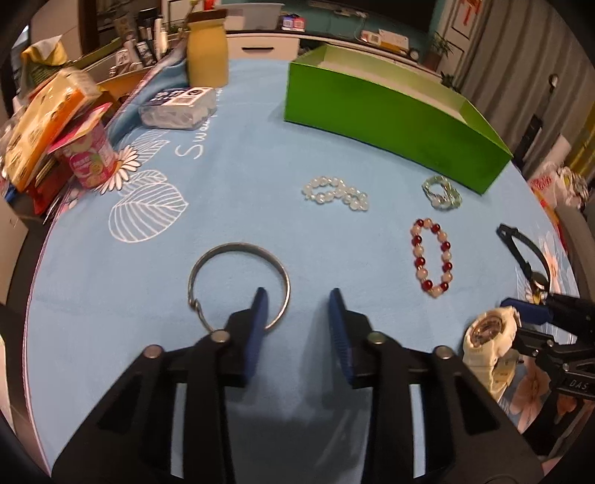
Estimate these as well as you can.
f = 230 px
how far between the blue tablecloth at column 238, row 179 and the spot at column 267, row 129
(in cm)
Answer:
8.3 centimeters.
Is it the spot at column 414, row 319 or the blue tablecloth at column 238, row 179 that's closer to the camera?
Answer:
The spot at column 414, row 319.
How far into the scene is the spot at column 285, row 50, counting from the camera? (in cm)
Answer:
127.6 centimeters.
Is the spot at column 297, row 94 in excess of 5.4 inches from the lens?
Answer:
Yes.
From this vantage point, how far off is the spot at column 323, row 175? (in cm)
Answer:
19.2 centimeters.
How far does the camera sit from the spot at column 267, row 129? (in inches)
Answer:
8.8 inches.
